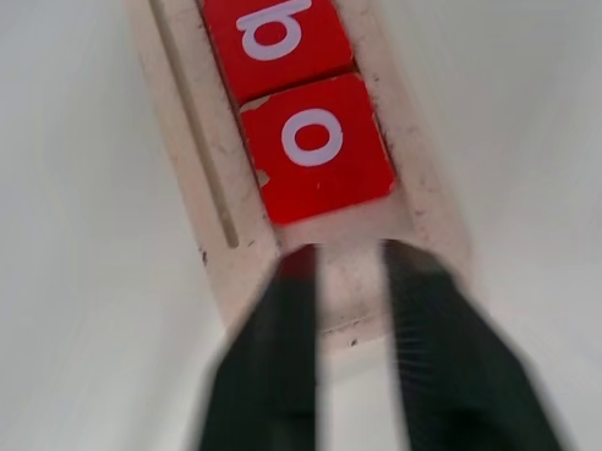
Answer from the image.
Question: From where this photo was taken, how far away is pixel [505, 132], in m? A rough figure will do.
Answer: Looks like 0.14 m.

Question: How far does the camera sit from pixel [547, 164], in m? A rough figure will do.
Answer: 0.13 m, roughly.

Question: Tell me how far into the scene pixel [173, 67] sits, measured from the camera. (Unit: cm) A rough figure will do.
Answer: Maybe 12 cm.

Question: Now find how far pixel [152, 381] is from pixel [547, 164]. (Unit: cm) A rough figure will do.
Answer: ~13 cm

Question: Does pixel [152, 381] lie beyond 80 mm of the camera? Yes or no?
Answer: Yes

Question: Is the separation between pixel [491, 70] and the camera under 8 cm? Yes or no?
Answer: No

